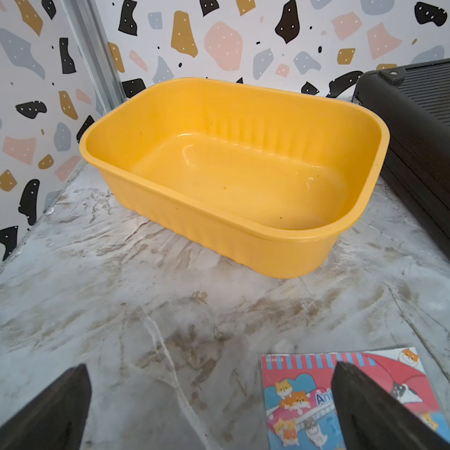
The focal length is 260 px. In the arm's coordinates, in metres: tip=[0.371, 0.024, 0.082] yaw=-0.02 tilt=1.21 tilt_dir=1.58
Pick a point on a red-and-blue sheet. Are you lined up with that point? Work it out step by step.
Red-and-blue sheet: at (297, 394)
Where the gripper would land if lowered straight down: (223, 417)
Offset right in the image ≈ 0.044 m
Offset up in the image ≈ 0.010 m
Image right, in the arm's axes = (cos(yaw), sin(yaw)) = (cos(-0.02), sin(-0.02)) = (1.000, -0.020)
Image up, in the arm's axes = (-sin(yaw), cos(yaw)) = (0.020, 1.000)
Move = offset right × image right + offset up × image up = 0.044 × (1.000, -0.020) + 0.010 × (0.020, 1.000) = (0.044, 0.009) m
Goal = tip + move = (0.371, 0.024) + (0.044, 0.009) = (0.415, 0.033) m
Length of the move = √(0.044² + 0.009²) = 0.045 m
Lined up (within 0.02 m)? 0.045 ≥ 0.02, so no
